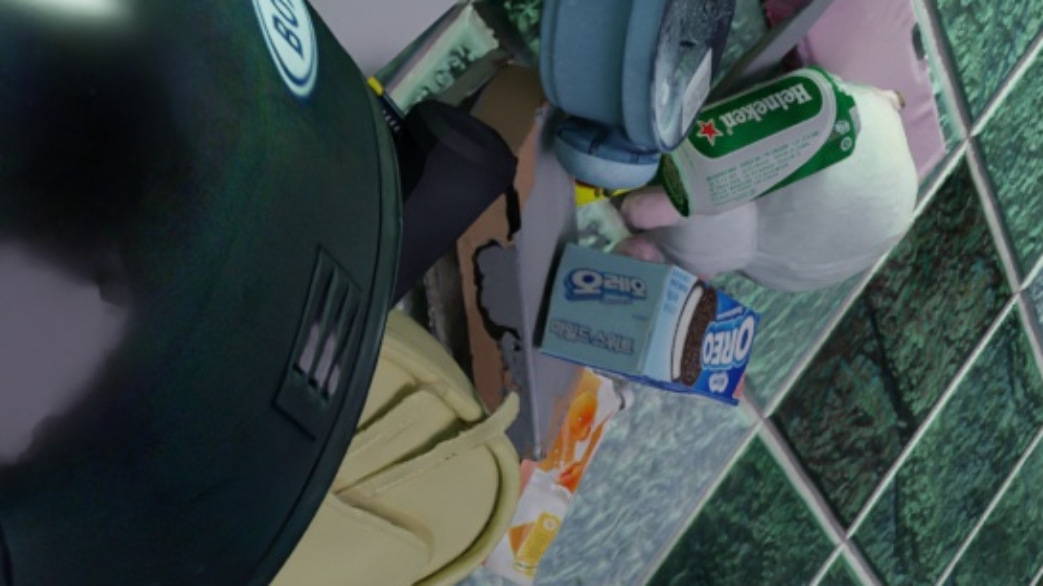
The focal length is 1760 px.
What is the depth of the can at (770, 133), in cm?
89.3
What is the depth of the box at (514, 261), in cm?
83.2
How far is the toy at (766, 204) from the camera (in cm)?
97.3
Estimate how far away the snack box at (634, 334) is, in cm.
91.1
